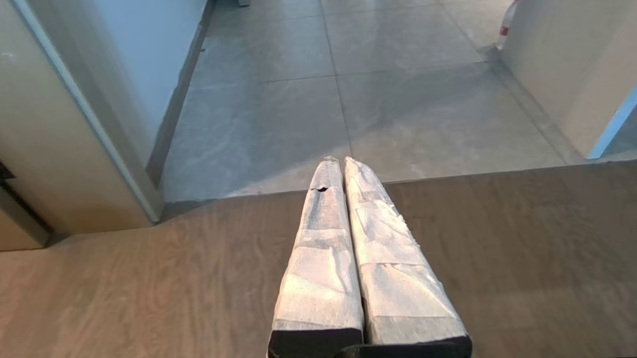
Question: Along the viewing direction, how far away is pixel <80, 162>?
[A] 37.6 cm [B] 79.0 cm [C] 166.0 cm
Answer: B

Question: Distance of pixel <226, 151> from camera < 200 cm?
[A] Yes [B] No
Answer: A

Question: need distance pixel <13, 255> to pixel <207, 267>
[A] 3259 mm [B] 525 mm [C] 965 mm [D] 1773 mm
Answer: B

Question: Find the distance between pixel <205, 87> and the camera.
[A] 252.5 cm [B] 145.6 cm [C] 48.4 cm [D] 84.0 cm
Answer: B

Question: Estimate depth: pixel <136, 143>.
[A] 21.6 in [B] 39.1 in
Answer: B

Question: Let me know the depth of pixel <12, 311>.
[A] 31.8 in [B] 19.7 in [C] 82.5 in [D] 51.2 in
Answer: A

